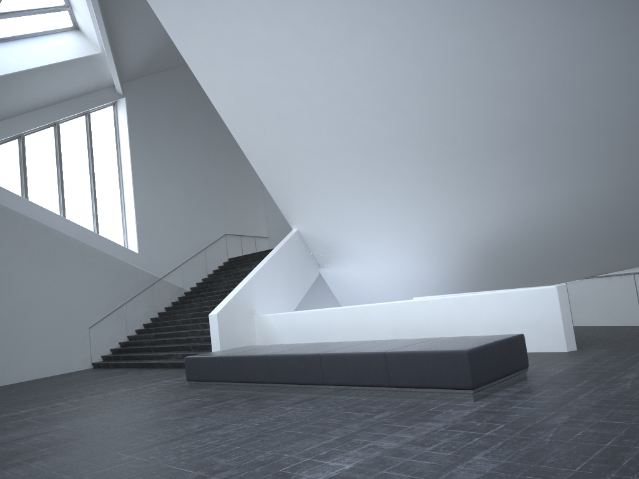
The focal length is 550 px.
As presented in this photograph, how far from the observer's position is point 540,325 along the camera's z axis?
9325mm

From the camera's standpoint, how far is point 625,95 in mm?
8438

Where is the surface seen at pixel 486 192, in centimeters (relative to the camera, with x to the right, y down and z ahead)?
(361, -102, 1197)

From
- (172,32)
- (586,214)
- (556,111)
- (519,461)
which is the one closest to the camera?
(519,461)

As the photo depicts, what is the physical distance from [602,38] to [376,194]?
707cm

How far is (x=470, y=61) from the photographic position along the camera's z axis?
30.8 ft

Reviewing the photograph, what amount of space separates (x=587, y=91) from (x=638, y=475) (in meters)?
6.87

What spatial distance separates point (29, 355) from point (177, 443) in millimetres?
12128

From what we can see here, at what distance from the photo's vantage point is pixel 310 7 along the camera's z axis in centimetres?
1021

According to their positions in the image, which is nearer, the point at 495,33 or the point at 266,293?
the point at 495,33

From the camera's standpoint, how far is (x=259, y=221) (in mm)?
27173

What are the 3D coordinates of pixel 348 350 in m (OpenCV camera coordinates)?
(0.40, 1.53, 7.61)

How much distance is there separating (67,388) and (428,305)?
8137mm

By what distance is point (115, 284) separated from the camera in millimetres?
18830

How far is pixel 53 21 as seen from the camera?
16188 millimetres

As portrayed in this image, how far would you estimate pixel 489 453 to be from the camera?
4.23m

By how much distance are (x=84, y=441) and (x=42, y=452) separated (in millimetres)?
464

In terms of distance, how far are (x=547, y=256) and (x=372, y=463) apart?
9.78 metres

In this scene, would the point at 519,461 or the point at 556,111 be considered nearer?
the point at 519,461

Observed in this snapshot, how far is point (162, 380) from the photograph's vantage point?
1181 cm

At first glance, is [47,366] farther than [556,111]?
Yes

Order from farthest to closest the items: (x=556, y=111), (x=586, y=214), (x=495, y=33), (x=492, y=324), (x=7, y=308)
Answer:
(x=7, y=308) > (x=586, y=214) > (x=492, y=324) > (x=556, y=111) > (x=495, y=33)

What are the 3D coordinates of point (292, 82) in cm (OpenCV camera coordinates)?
(-60, -349, 1226)
